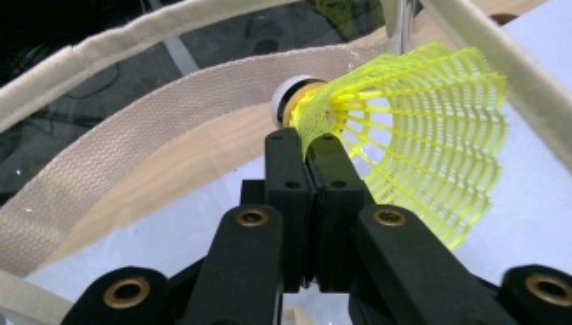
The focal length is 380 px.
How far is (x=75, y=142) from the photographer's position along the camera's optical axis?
15.1cm

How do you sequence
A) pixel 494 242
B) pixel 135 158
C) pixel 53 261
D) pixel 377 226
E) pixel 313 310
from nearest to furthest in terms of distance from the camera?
1. pixel 377 226
2. pixel 135 158
3. pixel 313 310
4. pixel 494 242
5. pixel 53 261

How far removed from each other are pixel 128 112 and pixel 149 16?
0.153ft

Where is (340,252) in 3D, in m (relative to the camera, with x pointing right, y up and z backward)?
(0.013, -0.021, -0.087)

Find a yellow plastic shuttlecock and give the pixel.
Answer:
(414, 131)

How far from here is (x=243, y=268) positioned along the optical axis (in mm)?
62

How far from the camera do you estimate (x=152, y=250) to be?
0.930 feet

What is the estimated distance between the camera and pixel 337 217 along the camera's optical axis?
85 millimetres

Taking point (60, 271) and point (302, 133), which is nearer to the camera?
point (302, 133)

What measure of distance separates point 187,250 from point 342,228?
220 millimetres

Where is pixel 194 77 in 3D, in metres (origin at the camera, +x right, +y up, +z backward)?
(-0.040, 0.037, -0.162)

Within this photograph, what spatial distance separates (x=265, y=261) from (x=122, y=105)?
0.12 metres

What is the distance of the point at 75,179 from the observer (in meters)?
0.15

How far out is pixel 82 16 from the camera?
1.34m

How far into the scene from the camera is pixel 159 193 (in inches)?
12.72

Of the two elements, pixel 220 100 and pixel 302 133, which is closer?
pixel 302 133

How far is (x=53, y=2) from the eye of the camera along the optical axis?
1.31 metres
